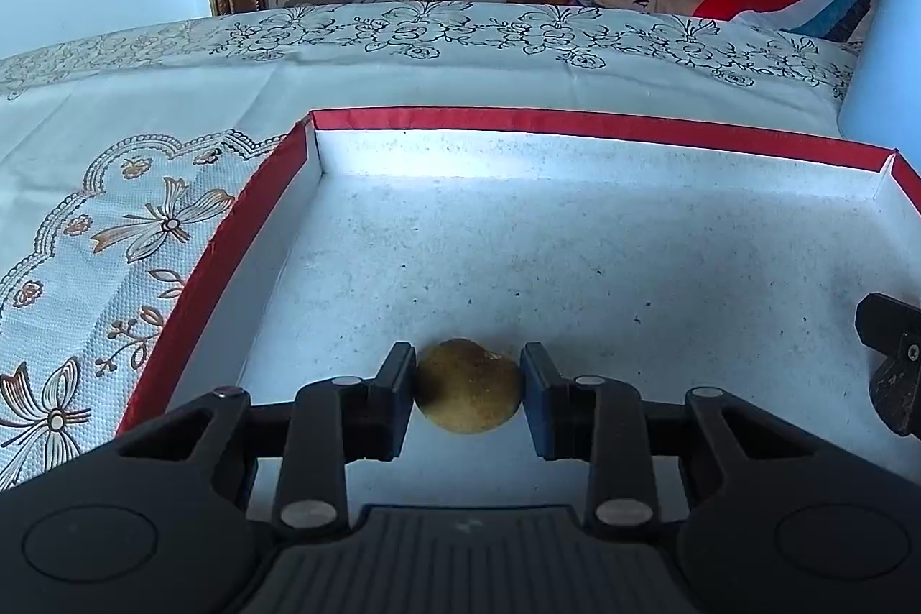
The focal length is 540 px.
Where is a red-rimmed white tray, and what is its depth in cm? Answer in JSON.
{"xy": [588, 122], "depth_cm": 23.8}
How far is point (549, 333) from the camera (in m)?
0.186
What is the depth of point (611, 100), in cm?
32.5
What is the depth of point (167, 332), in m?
0.144
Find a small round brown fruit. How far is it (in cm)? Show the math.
Location: (470, 395)
Opposite edges: (468, 340), (468, 434)
Apparent size = 434 − 340 = 94 px
Real size ≈ 2.5 cm
Depth = focal length × real size ÷ apparent size = 540 × 2.5 ÷ 94 = 14.4 cm
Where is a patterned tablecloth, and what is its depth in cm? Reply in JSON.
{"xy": [76, 208], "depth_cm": 24.2}
